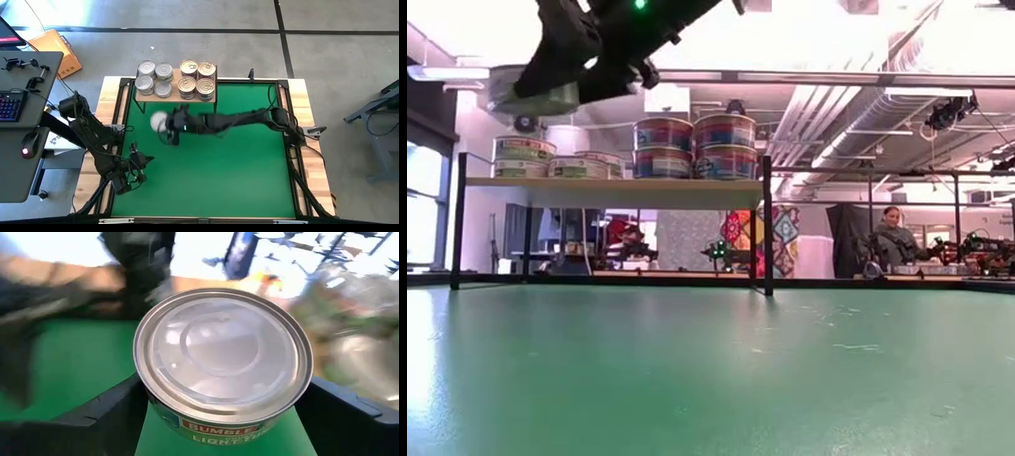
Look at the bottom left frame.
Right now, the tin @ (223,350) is 22 mm from the gripper tips.
